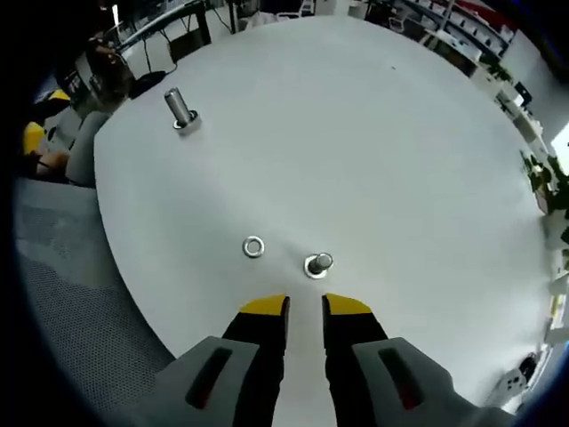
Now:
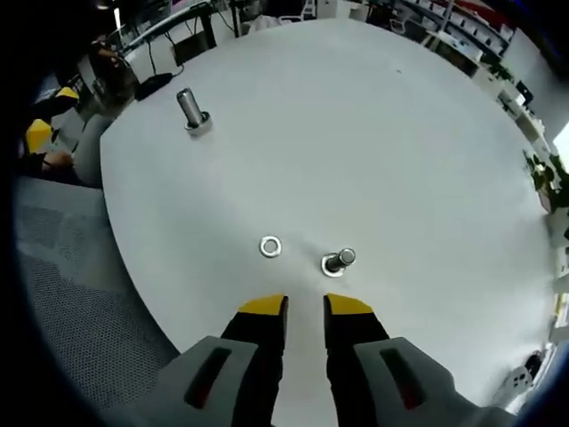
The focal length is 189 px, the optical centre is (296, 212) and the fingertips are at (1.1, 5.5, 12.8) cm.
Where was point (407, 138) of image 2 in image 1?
[401, 137]
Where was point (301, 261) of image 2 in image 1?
[285, 262]
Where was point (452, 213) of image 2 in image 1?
[446, 214]
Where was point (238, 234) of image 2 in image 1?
[226, 235]
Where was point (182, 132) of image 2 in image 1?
[171, 131]
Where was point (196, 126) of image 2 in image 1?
[185, 125]
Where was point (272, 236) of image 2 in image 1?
[255, 236]
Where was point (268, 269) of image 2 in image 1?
[252, 270]
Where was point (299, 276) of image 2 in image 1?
[282, 277]
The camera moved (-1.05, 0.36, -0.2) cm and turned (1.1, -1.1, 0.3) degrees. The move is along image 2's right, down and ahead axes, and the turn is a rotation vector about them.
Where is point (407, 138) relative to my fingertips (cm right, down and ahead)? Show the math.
In image 1: (401, 137)
Lens distortion: too large to triangulate
Depth by eye: about 20.7 cm
Right of the camera: about 14.9 cm
Down from the camera: about -10.0 cm
Offset = (right, down, depth) - fingertips = (14.9, -10.0, 20.7) - (1.1, 5.5, 12.8) = (13.8, -15.5, 7.9) cm
Between the fingers? no
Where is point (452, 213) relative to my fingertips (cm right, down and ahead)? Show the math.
In image 1: (446, 214)
Lens distortion: too large to triangulate
Depth by eye: about 16.9 cm
Right of the camera: about 18.6 cm
Down from the camera: about 0.1 cm
Offset = (right, down, depth) - fingertips = (18.6, 0.1, 16.9) - (1.1, 5.5, 12.8) = (17.5, -5.4, 4.1) cm
Between the fingers? no
